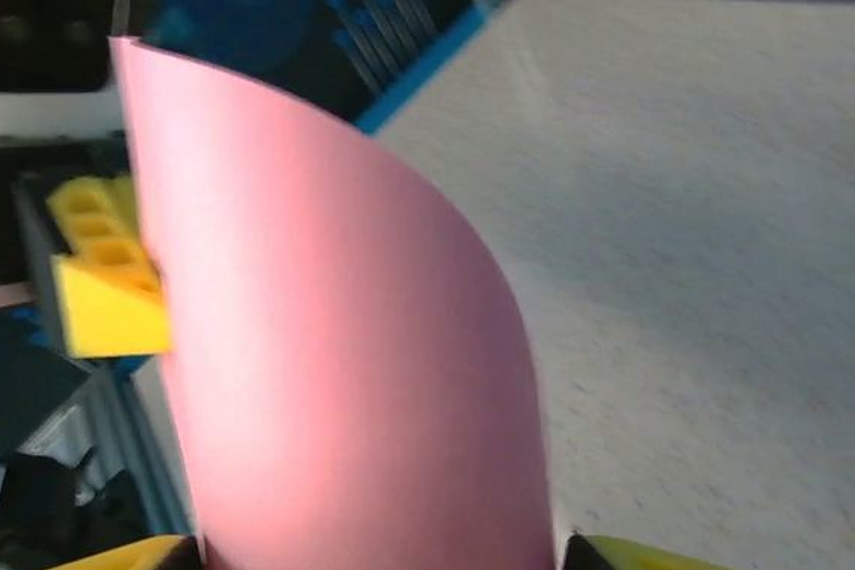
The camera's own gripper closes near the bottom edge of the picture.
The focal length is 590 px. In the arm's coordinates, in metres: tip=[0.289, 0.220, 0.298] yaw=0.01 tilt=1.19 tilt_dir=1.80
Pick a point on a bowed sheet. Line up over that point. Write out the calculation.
Bowed sheet: pixel (342, 430)
Spot straight below the gripper: (382, 564)
Offset right in the picture ≈ 0.009 m (as if seen from straight overhead; perspective puts the point's pixel left of the landing spot)
Offset up in the picture ≈ 0.009 m
Picture right, in the arm's axes = (cos(yaw), sin(yaw)) = (cos(0.01), sin(0.01)) = (1.000, 0.010)
Picture up, in the arm's axes = (-sin(yaw), cos(yaw)) = (-0.010, 1.000)
Move = offset right * picture right + offset up * picture up = 0.009 * (1.000, 0.010) + 0.009 * (-0.010, 1.000) = (0.009, 0.009) m
Goal = tip + move = (0.289, 0.220) + (0.009, 0.009) = (0.298, 0.229) m
Length of the move = sqrt(0.009^2 + 0.009^2) = 0.013 m
Lined up before moving (within 0.02 m)? 0.013 < 0.02, so yes
